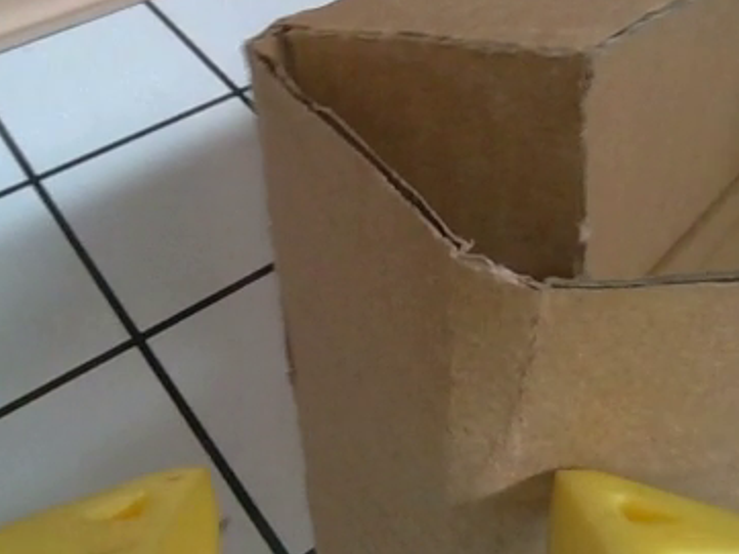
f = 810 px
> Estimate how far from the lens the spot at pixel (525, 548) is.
107 mm
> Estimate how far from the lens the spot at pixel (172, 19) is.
415 mm
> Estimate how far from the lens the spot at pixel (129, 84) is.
381 mm
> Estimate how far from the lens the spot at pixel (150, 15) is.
417 mm
